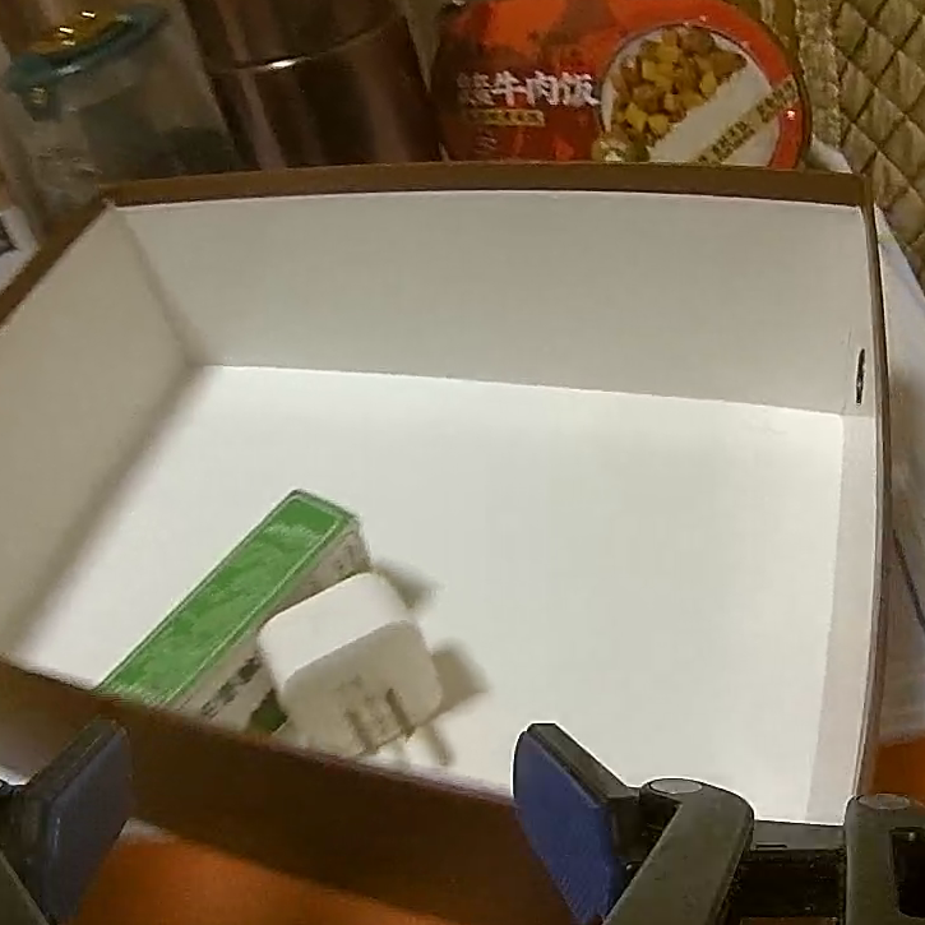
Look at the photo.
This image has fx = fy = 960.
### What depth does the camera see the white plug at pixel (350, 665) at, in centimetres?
29.9

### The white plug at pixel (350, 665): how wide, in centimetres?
5.0

